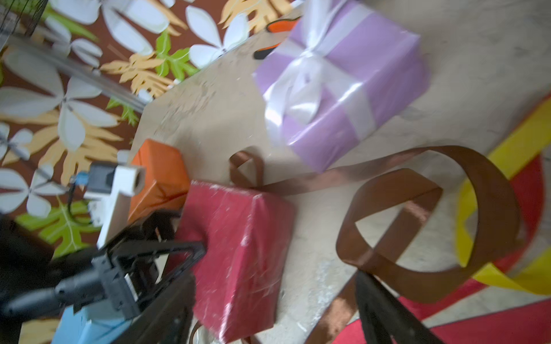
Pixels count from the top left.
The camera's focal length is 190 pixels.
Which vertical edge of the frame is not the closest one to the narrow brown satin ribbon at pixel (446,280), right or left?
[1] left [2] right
1
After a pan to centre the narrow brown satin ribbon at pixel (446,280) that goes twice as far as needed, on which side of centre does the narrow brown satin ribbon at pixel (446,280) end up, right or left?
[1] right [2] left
2
